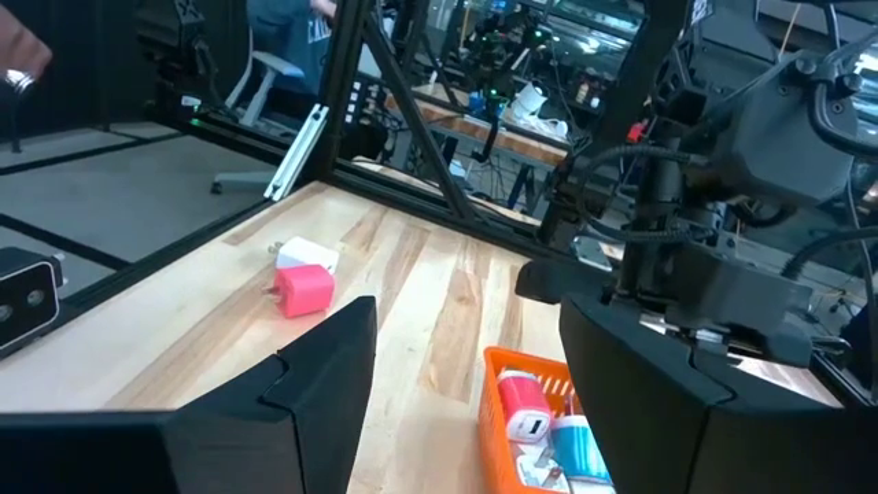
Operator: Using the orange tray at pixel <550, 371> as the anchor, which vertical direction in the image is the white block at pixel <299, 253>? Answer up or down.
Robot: Up
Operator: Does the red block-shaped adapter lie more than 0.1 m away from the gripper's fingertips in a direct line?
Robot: Yes
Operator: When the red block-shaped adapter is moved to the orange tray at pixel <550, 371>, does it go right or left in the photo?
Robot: Right
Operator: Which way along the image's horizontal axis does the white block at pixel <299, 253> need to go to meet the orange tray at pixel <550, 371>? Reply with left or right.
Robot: Right
